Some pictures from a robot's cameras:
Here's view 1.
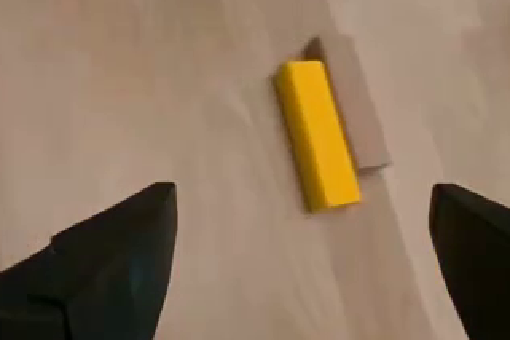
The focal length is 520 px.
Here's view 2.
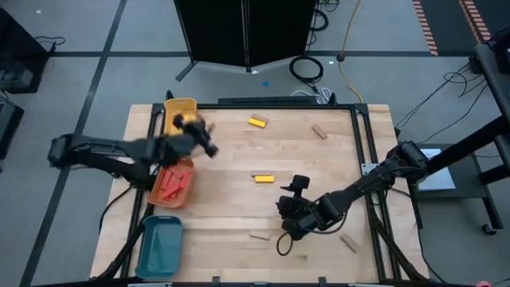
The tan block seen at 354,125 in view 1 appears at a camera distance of 26.6 centimetres.
